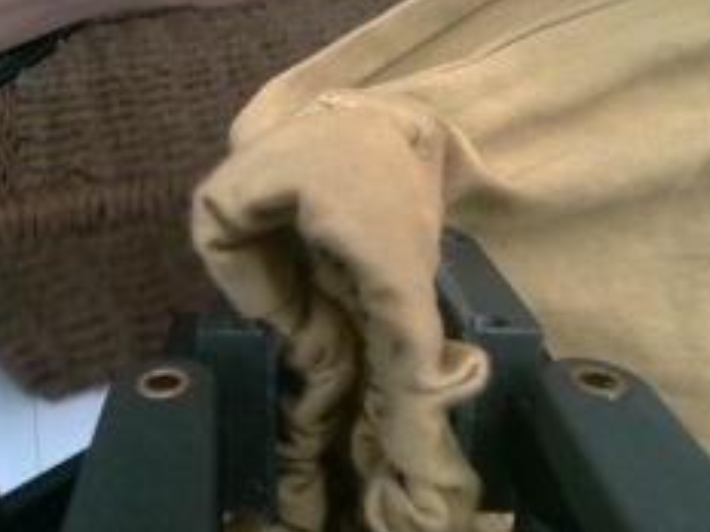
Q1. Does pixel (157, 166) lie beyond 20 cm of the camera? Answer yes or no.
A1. Yes

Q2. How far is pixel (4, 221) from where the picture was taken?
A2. 17.5 cm

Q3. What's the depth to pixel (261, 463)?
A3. 7.9 cm

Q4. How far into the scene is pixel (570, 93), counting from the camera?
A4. 11.1 cm

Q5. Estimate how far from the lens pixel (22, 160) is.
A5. 33.5 cm

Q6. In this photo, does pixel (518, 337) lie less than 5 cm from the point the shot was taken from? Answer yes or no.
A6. No

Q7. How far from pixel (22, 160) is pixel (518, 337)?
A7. 33.0 cm

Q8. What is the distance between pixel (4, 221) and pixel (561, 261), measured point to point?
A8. 14.4 cm

